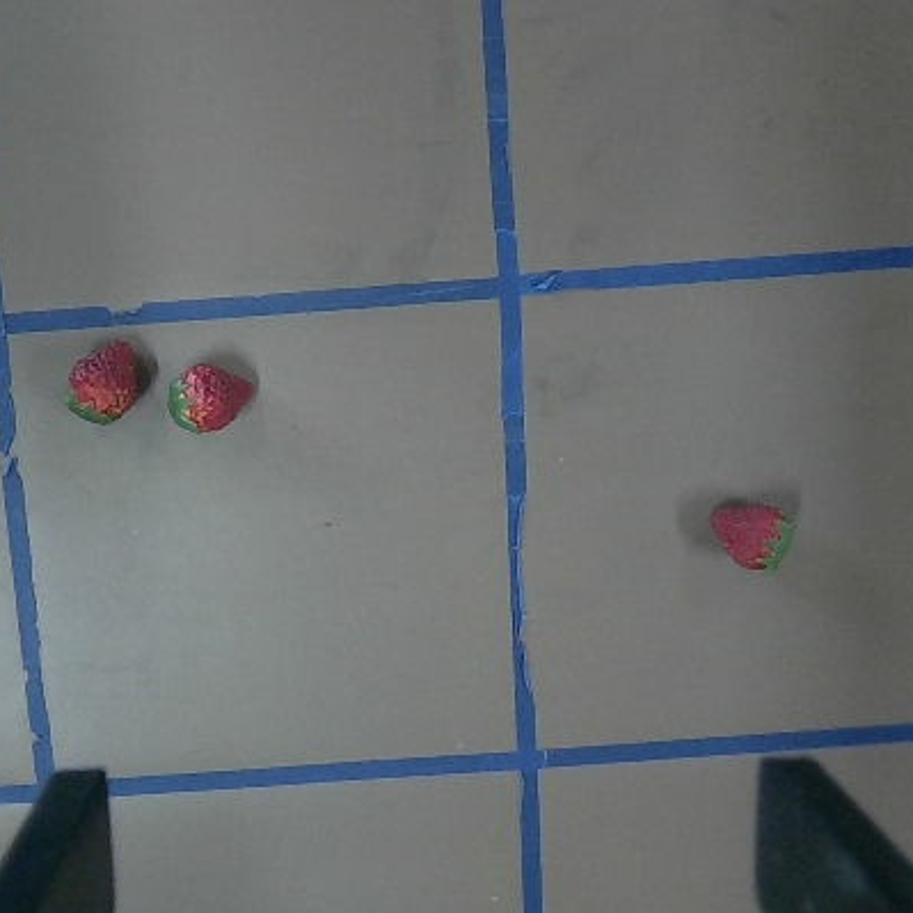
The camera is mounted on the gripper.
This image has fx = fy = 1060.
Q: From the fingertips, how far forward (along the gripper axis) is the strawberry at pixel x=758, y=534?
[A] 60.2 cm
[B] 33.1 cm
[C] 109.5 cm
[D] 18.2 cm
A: B
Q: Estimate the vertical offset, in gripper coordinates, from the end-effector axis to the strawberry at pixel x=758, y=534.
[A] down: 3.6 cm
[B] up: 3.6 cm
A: A
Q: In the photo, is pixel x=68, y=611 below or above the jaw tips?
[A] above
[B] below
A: A
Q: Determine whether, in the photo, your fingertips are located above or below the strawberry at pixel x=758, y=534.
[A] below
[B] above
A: A
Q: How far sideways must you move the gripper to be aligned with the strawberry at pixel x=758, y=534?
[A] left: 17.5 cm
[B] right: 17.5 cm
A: B
